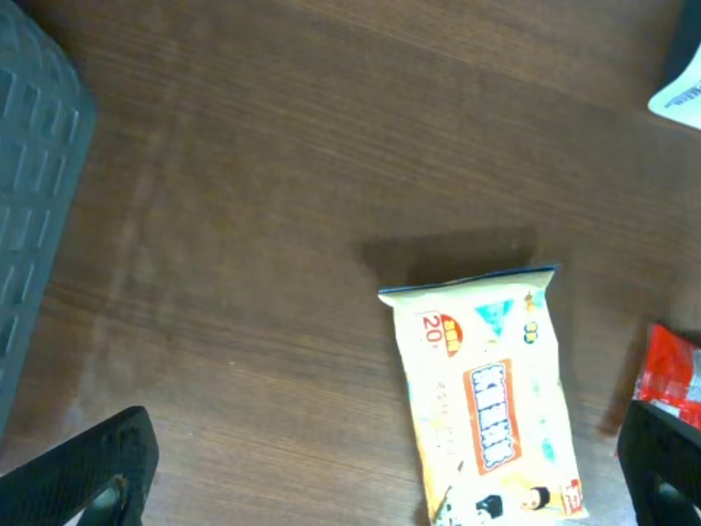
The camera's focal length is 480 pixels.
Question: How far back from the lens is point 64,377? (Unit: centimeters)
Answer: 37.6 cm

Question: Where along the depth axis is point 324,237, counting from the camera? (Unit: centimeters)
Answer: 37.4 cm

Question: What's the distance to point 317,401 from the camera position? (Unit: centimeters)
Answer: 37.7 cm

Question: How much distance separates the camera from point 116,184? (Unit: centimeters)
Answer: 37.2 cm

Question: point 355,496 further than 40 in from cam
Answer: No

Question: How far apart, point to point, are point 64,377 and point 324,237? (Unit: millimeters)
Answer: 223 mm

